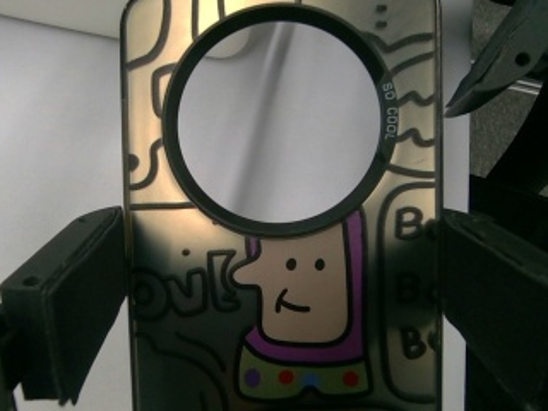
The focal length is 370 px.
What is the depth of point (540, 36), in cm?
8.7
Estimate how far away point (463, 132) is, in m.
0.223
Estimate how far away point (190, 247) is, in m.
0.087
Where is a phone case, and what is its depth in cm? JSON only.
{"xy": [285, 312], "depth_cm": 8.5}
